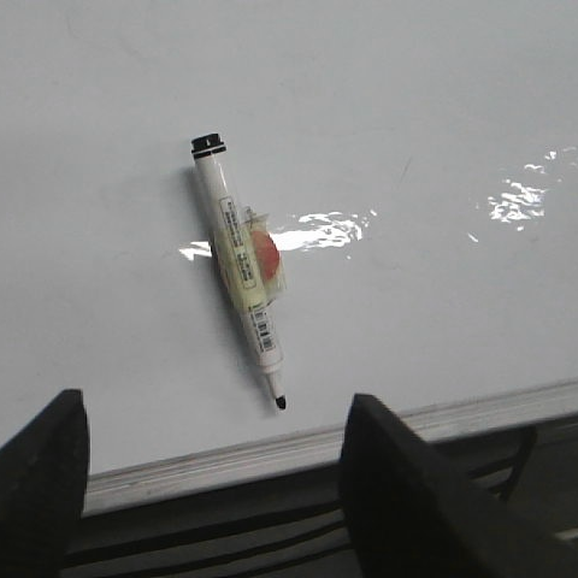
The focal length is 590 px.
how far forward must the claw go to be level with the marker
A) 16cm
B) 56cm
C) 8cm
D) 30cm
A
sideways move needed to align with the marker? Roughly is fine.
right 1cm
